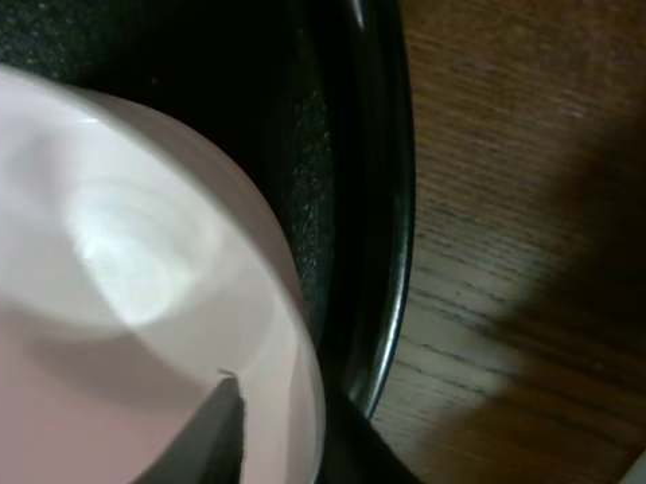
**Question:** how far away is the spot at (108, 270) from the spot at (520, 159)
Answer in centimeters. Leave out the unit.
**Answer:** 11.0

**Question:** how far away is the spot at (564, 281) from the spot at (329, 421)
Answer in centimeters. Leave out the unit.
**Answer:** 7.5

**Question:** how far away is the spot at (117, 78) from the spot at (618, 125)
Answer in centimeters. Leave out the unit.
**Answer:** 11.3

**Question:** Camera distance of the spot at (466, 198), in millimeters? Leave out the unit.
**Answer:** 109

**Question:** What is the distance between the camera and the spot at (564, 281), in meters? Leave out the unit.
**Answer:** 0.116

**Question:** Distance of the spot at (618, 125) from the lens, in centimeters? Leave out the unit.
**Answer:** 10.0

